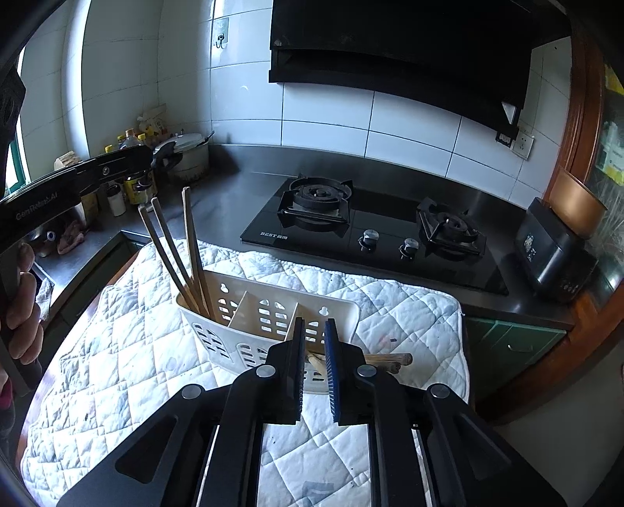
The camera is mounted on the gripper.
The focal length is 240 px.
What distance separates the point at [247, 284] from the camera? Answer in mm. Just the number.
264

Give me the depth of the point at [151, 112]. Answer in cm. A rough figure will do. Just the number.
74

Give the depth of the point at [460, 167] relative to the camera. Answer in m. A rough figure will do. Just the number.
0.73

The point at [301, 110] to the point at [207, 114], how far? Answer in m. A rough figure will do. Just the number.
0.42

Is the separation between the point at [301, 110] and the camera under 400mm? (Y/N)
N

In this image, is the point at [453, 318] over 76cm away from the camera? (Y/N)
N

